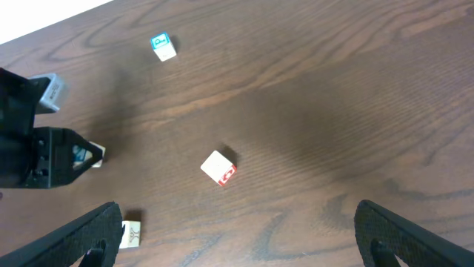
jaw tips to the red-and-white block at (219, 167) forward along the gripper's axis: 183 mm
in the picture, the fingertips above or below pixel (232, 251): above
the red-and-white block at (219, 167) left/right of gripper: left
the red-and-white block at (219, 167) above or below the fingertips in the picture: above
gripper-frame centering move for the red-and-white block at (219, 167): 20 mm left / 92 mm down
